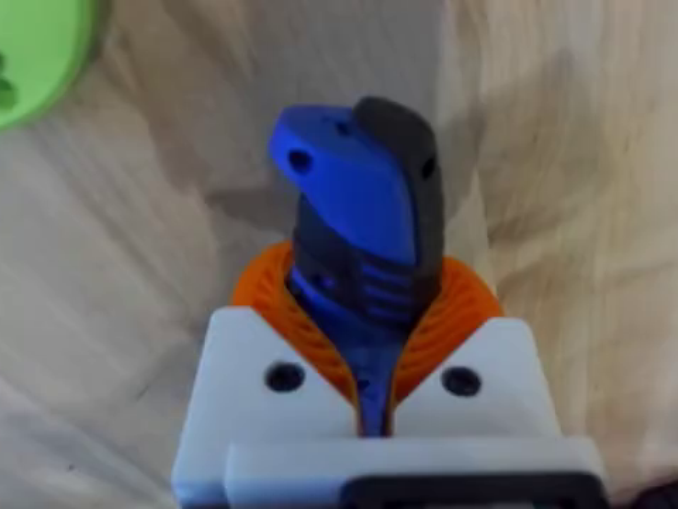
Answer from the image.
Looking through the camera, pixel (471,383) is about 15.4 cm away.
Looking through the camera, pixel (537,297) is about 25.4 cm away.
Looking through the camera, pixel (365,207) is about 14.6 cm away.
Looking through the camera, pixel (195,369) is about 25.9 cm away.
Looking through the camera, pixel (620,402) is about 33.6 cm away.
